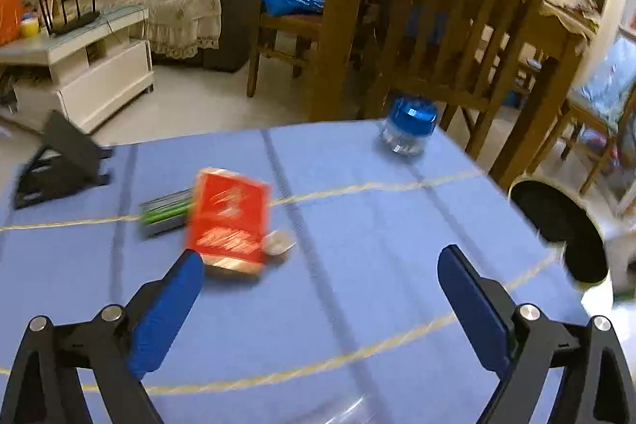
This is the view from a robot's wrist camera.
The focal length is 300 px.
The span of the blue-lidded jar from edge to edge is 0.059 m.
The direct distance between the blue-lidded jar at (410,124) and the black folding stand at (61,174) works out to 0.416 m.
